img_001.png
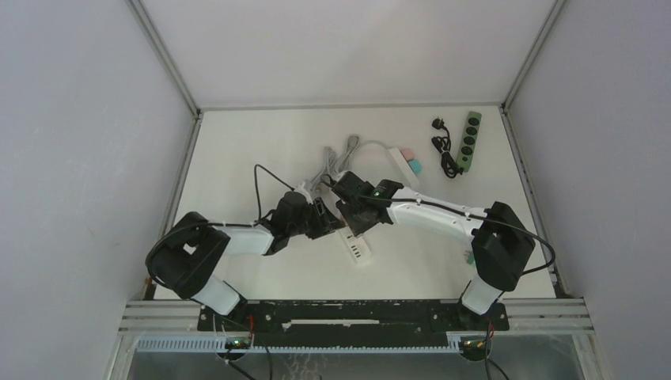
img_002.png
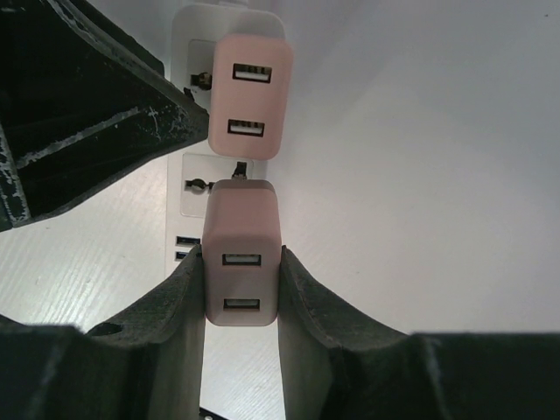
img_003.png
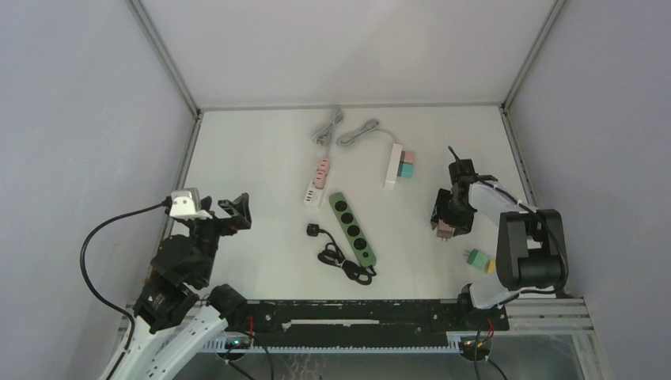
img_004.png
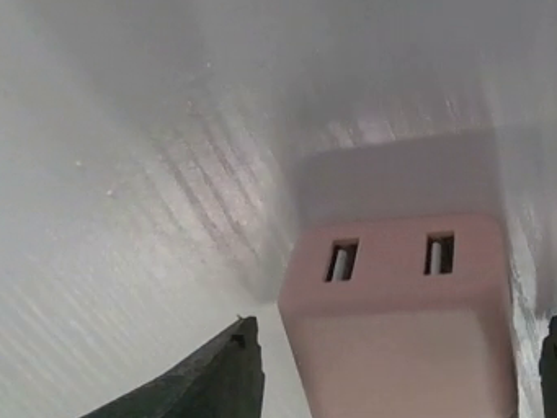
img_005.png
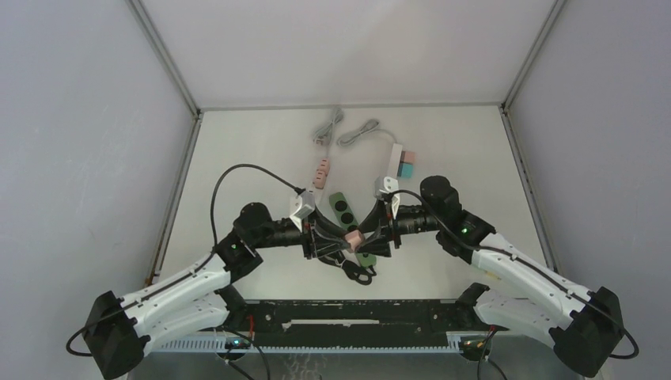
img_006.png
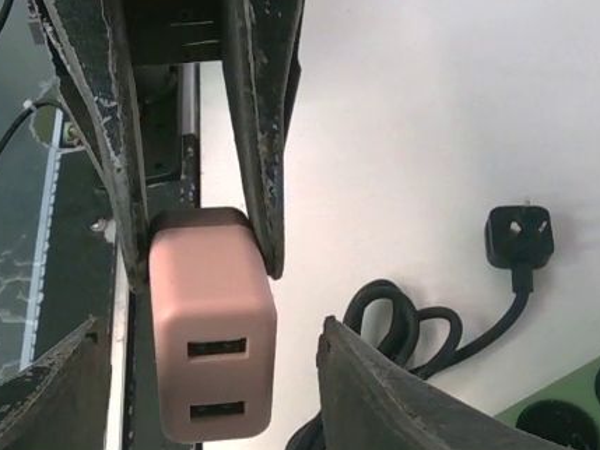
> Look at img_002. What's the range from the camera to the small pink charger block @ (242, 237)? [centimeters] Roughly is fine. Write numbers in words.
twelve centimetres
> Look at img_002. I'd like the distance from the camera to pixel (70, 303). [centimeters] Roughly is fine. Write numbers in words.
twenty-four centimetres
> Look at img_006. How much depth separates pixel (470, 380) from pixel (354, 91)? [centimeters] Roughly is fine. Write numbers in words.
twelve centimetres
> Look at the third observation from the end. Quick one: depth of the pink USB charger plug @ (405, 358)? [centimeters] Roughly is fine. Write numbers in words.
twelve centimetres
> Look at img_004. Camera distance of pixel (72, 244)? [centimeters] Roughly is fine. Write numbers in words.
sixteen centimetres
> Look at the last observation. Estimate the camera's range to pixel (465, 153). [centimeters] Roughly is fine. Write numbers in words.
forty-two centimetres
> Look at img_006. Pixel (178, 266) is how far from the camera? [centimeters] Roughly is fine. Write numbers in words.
thirteen centimetres
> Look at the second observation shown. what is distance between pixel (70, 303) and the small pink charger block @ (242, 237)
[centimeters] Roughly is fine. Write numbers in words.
nineteen centimetres
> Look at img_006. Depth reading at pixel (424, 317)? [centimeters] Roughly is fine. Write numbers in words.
thirty-six centimetres
